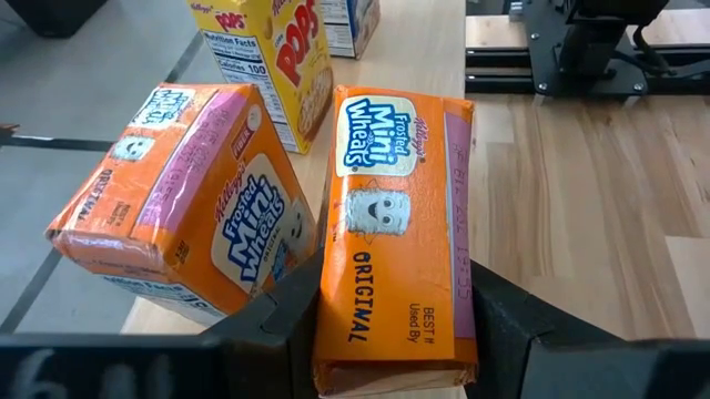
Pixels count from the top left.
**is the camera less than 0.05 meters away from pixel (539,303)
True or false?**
false

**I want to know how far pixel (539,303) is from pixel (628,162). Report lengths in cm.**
Roughly 43.0 centimeters.

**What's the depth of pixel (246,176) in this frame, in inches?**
Approximately 5.3 inches.

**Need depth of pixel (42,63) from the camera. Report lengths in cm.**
About 236.1 centimeters from the camera.

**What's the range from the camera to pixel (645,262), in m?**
The camera is 0.338 meters from pixel (645,262).

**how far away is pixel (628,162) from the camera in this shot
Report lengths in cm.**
It's roughly 40.0 centimeters from the lens.

